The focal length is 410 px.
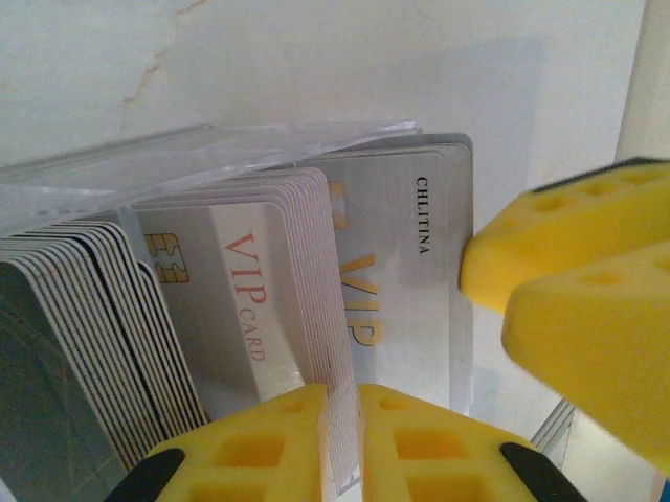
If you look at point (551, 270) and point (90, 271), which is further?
point (551, 270)

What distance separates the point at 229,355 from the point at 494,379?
1.061 feet

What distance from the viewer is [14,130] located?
9.5 centimetres

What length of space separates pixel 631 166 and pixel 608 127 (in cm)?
37.7

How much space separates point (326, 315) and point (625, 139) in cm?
53.9

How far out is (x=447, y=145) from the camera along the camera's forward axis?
89 mm

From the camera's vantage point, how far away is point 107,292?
66 millimetres

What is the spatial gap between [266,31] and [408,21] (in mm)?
77

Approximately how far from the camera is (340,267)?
0.10 m

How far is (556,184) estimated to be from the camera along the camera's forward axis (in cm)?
12.2

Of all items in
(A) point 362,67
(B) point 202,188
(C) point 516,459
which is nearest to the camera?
(C) point 516,459

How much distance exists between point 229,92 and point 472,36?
0.15 metres

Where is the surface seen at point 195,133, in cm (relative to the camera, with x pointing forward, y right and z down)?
(11.9, -4.1, -3.4)

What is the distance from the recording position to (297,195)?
0.252 ft

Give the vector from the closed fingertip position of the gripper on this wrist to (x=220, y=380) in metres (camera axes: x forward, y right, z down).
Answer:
(0.001, -0.028, -0.005)

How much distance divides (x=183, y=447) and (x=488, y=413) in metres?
0.36

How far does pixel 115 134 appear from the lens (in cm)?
11.0

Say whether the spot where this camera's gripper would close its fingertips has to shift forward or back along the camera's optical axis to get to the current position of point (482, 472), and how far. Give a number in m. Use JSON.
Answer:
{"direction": "back", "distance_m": 0.037}

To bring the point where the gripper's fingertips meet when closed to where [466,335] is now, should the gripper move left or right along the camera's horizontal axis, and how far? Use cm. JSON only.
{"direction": "right", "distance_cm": 3.3}

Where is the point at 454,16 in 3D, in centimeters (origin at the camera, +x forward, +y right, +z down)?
(20.0, 5.8, -11.5)

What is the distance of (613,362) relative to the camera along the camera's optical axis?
64mm

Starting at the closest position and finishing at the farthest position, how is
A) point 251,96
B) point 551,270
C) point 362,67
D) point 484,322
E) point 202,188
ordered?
1. point 202,188
2. point 551,270
3. point 251,96
4. point 362,67
5. point 484,322

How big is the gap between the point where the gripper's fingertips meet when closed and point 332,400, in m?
0.004

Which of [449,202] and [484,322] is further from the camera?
[484,322]

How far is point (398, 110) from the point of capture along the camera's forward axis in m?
0.19

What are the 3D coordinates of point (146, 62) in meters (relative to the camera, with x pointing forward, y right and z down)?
(0.111, -0.051, -0.051)

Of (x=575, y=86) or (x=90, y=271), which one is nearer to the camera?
(x=90, y=271)
